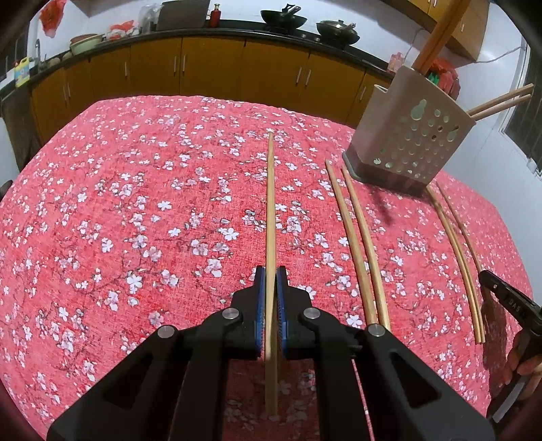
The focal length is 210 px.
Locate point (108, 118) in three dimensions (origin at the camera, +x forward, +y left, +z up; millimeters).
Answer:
(218, 248, 156)

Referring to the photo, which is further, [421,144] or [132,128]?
[132,128]

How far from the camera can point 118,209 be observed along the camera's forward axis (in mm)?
134

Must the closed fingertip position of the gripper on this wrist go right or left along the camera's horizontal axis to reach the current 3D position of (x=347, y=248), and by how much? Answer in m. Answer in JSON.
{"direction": "right", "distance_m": 0.062}

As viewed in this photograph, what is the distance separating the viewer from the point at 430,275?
156 millimetres

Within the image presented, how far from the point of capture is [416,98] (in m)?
0.136

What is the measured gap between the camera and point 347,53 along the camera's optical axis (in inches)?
36.57

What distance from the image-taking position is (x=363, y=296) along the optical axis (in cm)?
13.2

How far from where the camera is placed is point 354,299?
0.131 metres

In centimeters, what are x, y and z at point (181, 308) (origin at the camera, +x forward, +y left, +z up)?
(10.4, 5.1, -5.1)

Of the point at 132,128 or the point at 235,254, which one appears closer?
the point at 235,254

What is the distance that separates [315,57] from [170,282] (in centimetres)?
132.7

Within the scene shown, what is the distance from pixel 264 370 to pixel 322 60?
1.372 m

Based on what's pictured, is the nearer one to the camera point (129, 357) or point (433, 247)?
point (129, 357)

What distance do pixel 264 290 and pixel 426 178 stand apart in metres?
0.262

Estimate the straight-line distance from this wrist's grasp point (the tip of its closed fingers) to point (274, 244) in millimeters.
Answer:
23

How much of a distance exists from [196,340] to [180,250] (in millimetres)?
80

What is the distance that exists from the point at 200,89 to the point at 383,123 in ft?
4.179

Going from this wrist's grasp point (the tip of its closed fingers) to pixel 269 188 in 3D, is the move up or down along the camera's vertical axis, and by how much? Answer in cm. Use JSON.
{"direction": "up", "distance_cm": 6.3}

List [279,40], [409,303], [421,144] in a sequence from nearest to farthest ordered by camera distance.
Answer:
[409,303] < [421,144] < [279,40]

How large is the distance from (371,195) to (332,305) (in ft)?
0.464

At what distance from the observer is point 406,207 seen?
0.216m

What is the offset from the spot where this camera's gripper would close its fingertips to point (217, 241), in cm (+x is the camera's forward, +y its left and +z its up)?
(0.8, 3.6, 2.1)

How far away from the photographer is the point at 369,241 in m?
0.162

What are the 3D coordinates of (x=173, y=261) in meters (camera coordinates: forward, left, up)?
(0.121, 0.062, -0.026)

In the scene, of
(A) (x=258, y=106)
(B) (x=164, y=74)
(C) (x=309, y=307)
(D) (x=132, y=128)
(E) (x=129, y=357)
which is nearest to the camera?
(E) (x=129, y=357)

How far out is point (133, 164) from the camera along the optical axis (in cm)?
16.7
